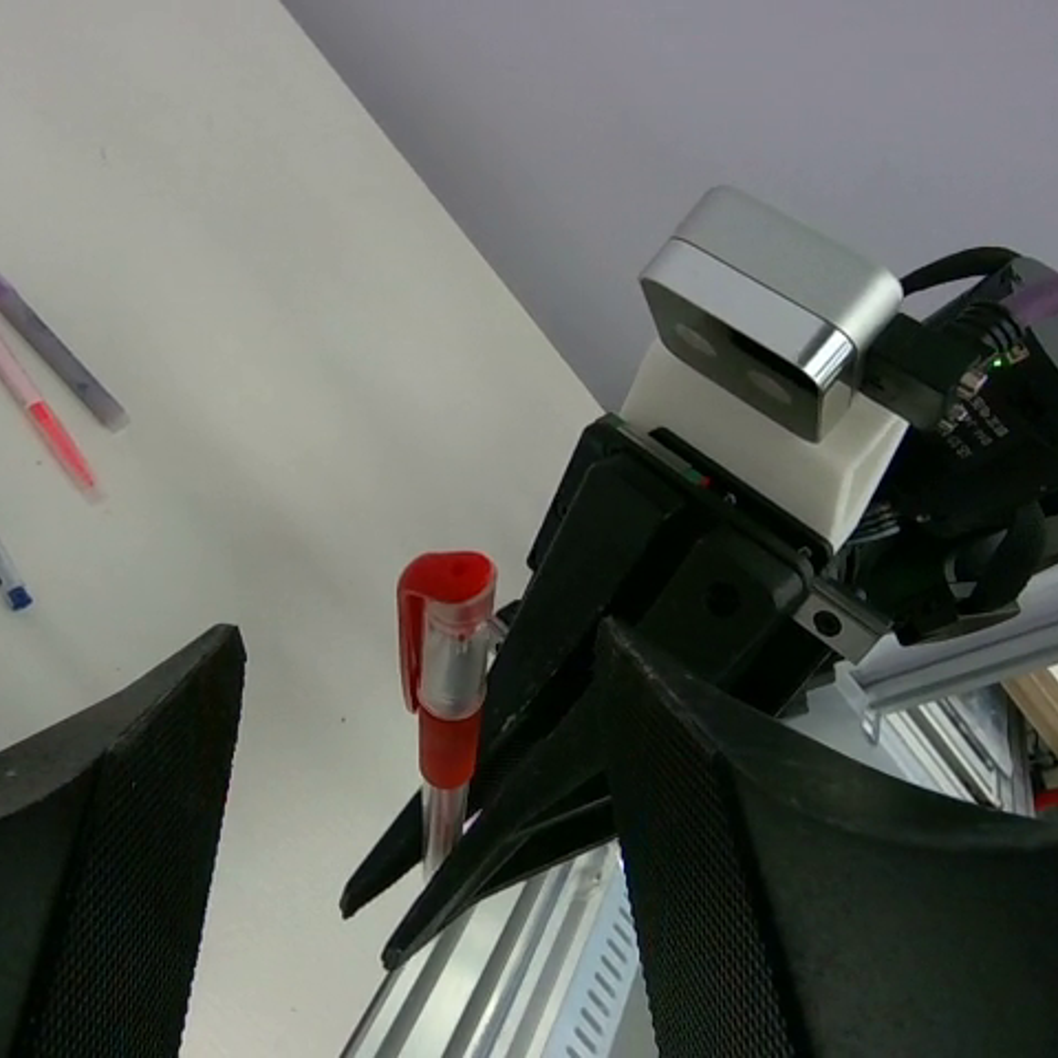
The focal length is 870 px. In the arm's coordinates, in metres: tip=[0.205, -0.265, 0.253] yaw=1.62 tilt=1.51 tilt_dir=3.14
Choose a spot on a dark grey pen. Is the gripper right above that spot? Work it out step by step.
Dark grey pen: at (16, 309)
Going straight down, the gripper lands at: (9, 898)
Offset right in the picture ≈ -0.068 m
Offset up in the picture ≈ 0.254 m
Picture right, in the arm's axes = (cos(yaw), sin(yaw)) = (cos(1.62), sin(1.62)) = (-0.049, 0.999)
Picture up, in the arm's axes = (-sin(yaw), cos(yaw)) = (-0.999, -0.049)
Move = offset right × picture right + offset up × picture up = -0.068 × (-0.049, 0.999) + 0.254 × (-0.999, -0.049) = (-0.250, -0.080) m
Goal = tip + move = (0.205, -0.265) + (-0.250, -0.080) = (-0.045, -0.345) m
Length of the move = √((-0.250)² + (-0.080)²) = 0.262 m
Lined up (within 0.02 m)? 0.262 ≥ 0.02, so no
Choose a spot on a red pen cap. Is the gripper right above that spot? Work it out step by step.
Red pen cap: at (446, 589)
Going straight down, the gripper lands at: (9, 898)
Offset right in the picture ≈ -0.019 m (as if seen from straight overhead; perspective puts the point's pixel right of the landing spot)
Offset up in the picture ≈ -0.012 m (as if seen from straight overhead; perspective puts the point's pixel above the landing spot)
Picture right, in the arm's axes = (cos(yaw), sin(yaw)) = (cos(1.62), sin(1.62)) = (-0.049, 0.999)
Picture up, in the arm's axes = (-sin(yaw), cos(yaw)) = (-0.999, -0.049)
Move = offset right × picture right + offset up × picture up = -0.019 × (-0.049, 0.999) + (-0.012) × (-0.999, -0.049) = (0.013, -0.018) m
Goal = tip + move = (0.205, -0.265) + (0.013, -0.018) = (0.218, -0.283) m
Length of the move = √(0.013² + (-0.018)²) = 0.022 m
Lined up (within 0.02 m)? 0.022 ≥ 0.02, so no
